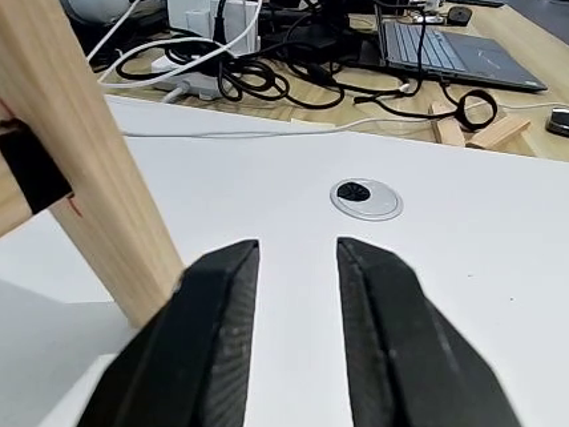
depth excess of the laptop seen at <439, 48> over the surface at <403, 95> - 6.8 inches
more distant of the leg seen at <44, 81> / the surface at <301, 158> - the surface at <301, 158>
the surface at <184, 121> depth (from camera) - 15.5 inches
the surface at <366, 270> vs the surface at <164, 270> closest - the surface at <366, 270>
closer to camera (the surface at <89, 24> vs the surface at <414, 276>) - the surface at <414, 276>
